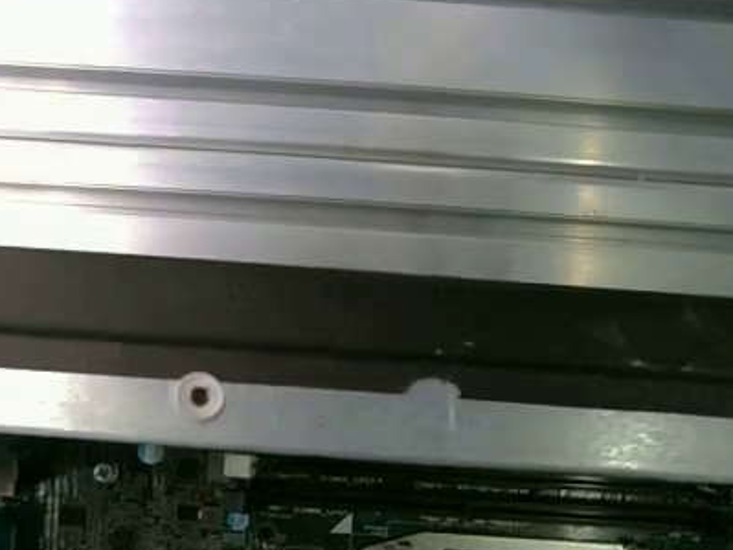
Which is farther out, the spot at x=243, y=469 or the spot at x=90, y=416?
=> spot at x=243, y=469
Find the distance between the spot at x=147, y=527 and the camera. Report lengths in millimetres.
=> 210
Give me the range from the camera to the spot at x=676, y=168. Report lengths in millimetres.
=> 263
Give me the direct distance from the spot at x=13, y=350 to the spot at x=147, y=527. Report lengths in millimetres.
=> 160
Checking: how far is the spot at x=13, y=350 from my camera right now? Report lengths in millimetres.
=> 69
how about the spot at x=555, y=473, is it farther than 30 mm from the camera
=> yes
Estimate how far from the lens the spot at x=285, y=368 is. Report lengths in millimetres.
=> 71
